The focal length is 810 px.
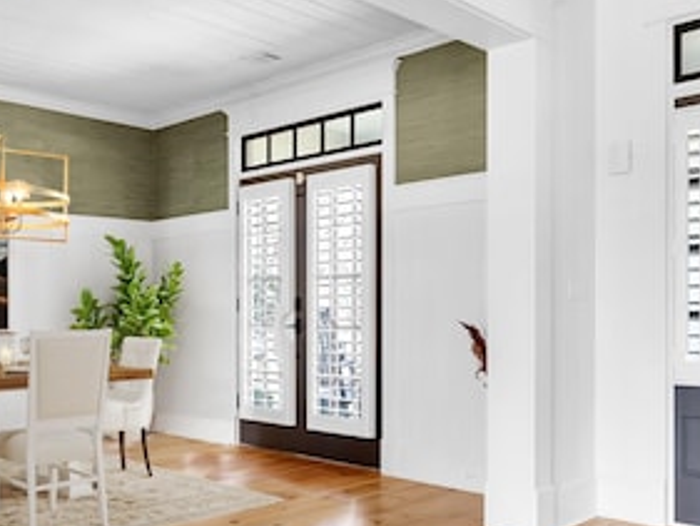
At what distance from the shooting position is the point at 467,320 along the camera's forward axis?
17.4ft

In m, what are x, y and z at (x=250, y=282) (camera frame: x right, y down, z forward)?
(-0.85, 0.19, 7.07)

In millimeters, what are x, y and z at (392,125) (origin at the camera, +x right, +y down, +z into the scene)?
(315, -968, 5881)

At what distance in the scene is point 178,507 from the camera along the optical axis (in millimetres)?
4735

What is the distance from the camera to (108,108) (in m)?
7.81

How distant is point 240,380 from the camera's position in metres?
7.08

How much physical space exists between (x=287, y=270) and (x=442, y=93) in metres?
2.00

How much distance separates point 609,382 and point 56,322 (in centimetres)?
499

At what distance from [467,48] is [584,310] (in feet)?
6.70

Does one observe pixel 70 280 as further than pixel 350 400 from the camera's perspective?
Yes

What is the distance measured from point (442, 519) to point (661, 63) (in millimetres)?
2760

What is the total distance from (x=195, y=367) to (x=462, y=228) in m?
3.28

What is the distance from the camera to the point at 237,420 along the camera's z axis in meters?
7.07

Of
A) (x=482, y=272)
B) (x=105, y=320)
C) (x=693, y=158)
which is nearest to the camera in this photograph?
(x=693, y=158)

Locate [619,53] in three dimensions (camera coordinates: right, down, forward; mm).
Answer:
(1497, -1148, 4511)

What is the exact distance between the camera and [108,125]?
25.9 feet

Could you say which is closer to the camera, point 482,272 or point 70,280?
point 482,272

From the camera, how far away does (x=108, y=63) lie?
6.50m

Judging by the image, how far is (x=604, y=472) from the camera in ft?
14.4

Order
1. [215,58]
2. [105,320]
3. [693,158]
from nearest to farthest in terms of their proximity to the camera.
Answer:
[693,158] → [215,58] → [105,320]

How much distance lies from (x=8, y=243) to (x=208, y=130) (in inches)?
78.4

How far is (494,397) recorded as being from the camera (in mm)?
4270

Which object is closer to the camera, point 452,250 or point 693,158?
point 693,158
